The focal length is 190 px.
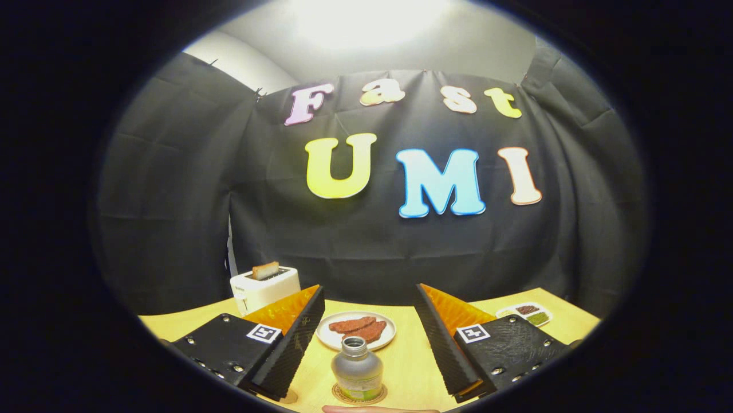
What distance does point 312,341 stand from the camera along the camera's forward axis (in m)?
0.331

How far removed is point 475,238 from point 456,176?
0.882 feet

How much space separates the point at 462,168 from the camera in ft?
2.086

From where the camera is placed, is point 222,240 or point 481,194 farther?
point 222,240

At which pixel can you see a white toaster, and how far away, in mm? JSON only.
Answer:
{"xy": [265, 288], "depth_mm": 371}

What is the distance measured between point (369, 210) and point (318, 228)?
221mm

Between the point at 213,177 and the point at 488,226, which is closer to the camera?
the point at 488,226

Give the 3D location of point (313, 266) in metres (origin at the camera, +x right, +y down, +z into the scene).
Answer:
(-0.235, 0.244, 0.712)

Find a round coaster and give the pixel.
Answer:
[382, 396]

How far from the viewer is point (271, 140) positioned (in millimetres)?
831

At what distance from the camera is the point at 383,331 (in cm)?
36.2

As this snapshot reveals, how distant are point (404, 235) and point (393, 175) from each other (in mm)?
258

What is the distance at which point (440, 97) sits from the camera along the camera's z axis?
68.6 cm

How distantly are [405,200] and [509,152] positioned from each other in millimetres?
527

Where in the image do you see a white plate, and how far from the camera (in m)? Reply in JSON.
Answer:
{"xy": [330, 338], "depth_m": 0.333}

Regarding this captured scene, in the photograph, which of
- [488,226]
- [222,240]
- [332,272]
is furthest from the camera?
[222,240]

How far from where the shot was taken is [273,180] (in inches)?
31.22

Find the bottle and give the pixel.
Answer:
[357,370]

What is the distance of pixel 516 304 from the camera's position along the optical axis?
0.396 m

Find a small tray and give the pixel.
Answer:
(525, 314)

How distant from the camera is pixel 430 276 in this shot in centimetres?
62.1

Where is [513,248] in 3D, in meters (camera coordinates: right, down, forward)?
(0.552, 0.153, 0.559)
